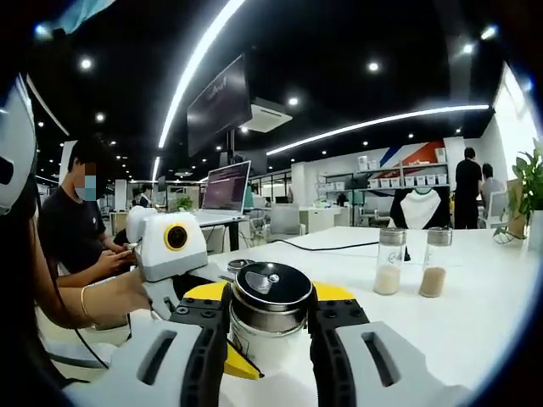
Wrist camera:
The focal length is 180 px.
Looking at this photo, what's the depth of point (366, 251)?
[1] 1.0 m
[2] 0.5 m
[2] 0.5 m
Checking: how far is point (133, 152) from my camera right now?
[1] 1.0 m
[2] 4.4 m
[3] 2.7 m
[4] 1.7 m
[2] 4.4 m
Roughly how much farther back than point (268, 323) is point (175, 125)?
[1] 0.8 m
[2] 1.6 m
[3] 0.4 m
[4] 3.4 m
[4] 3.4 m
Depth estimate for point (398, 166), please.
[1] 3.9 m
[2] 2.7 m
[1] 3.9 m
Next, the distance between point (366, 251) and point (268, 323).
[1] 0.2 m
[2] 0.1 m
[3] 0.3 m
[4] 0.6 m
[4] 0.6 m
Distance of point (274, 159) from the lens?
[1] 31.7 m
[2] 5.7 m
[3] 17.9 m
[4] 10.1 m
[2] 5.7 m
